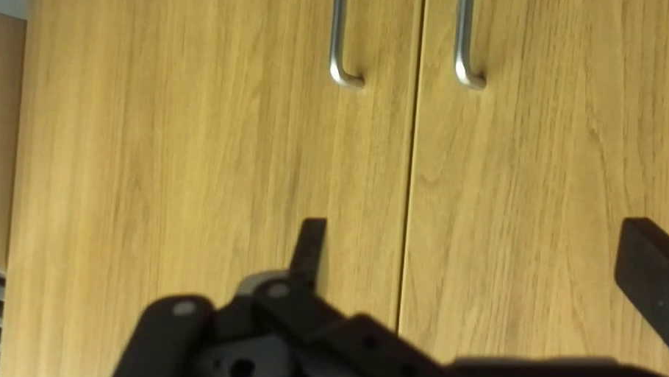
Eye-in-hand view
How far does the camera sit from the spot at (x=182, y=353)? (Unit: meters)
0.098 meters
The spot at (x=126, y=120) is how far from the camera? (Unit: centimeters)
47.1 centimeters
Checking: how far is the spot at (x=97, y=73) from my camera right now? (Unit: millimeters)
496 millimeters
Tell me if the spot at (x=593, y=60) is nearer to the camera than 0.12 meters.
no
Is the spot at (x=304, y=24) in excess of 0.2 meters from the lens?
yes
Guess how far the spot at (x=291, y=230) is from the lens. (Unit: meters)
0.365 meters
